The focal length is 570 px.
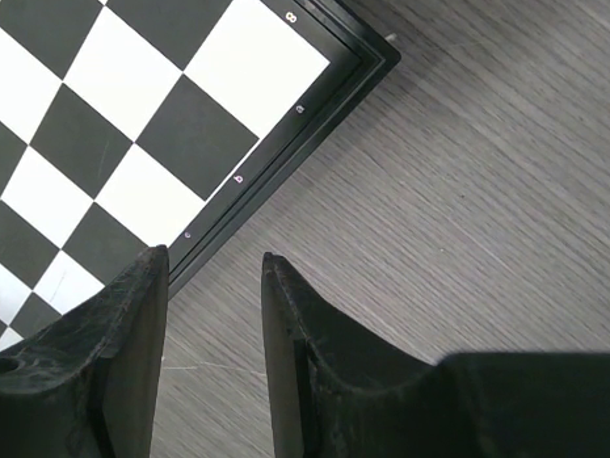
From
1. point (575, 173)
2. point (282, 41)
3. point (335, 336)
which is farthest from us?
point (575, 173)

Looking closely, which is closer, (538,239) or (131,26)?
(131,26)

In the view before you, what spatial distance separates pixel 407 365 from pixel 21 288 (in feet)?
0.786

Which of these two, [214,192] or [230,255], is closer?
[214,192]

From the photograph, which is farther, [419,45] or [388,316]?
[388,316]

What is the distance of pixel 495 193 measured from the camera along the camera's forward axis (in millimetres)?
209

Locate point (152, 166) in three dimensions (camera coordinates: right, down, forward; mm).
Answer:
(-59, -24, 211)

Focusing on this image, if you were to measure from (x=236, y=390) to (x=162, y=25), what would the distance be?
7.23 inches

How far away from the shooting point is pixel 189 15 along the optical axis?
180 millimetres

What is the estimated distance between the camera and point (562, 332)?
23.1 centimetres

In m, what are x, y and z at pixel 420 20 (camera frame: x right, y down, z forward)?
(0.036, -0.067, 0.186)

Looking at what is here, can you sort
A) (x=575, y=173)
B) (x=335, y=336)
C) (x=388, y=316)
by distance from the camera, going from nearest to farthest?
(x=335, y=336) < (x=575, y=173) < (x=388, y=316)

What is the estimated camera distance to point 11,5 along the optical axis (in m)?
0.191

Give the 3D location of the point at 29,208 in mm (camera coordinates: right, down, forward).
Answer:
(-121, -9, 236)

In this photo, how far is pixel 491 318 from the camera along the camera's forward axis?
0.235 meters

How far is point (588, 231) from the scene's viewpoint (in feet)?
0.685

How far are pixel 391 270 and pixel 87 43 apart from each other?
0.476ft

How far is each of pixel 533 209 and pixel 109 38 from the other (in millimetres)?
160

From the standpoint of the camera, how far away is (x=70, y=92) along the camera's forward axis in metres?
0.203

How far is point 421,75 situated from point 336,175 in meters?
0.048

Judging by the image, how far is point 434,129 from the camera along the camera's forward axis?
0.665 ft

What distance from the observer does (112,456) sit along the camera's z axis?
0.078 metres

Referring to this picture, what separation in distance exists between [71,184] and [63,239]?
3.0cm
